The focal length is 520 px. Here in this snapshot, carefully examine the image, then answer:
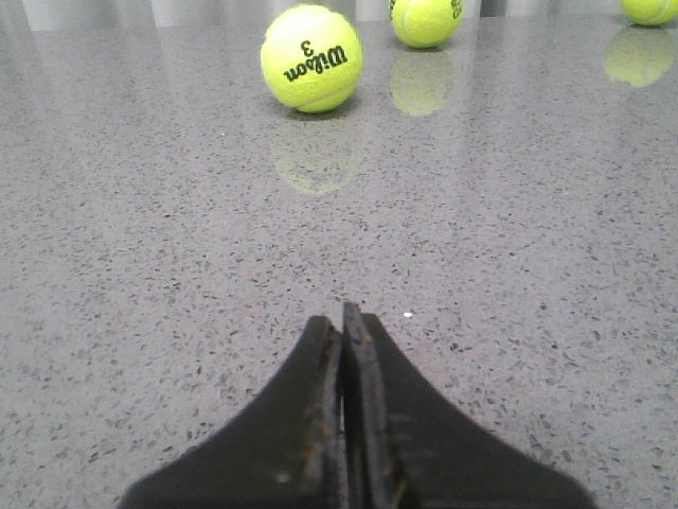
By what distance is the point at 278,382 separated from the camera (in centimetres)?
8.6

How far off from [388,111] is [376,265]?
176 millimetres

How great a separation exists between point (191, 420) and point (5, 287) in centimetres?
11.4

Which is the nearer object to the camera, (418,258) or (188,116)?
(418,258)

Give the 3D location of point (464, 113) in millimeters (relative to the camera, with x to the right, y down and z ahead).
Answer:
(85, -80, 356)

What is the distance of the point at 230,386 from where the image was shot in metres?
0.169

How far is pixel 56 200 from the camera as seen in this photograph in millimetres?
274

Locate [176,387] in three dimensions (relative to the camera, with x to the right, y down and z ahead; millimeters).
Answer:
(-53, 51, 169)

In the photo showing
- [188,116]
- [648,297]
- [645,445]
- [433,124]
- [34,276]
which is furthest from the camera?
[188,116]

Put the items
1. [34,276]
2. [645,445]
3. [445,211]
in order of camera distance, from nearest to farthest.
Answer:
[645,445]
[34,276]
[445,211]

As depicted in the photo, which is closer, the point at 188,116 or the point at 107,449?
the point at 107,449

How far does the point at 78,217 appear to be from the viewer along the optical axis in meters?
0.259

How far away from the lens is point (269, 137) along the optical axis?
335mm

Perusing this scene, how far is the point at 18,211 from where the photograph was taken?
10.52 inches

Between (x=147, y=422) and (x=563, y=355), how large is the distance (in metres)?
0.135

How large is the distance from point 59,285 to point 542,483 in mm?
208

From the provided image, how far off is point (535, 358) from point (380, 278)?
6.6cm

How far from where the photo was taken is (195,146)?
12.84 inches

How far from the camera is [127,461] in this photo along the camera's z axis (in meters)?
0.148

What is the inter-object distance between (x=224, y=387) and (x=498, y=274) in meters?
0.116

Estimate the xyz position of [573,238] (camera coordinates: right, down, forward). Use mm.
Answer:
(103, 3, 231)

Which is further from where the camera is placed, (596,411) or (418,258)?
(418,258)

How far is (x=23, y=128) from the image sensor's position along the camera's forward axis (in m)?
0.361
